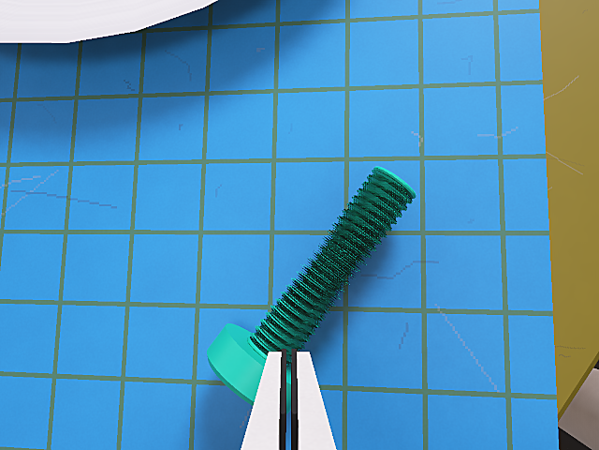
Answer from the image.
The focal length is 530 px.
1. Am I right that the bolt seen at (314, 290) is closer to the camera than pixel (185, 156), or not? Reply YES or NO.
YES
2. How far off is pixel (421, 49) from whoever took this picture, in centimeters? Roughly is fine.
18 centimeters
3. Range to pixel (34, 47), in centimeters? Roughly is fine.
20 centimeters
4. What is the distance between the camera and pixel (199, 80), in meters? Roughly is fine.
0.19 meters
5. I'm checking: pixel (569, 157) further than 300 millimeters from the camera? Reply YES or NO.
NO
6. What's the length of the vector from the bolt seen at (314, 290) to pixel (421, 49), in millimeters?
91 millimeters
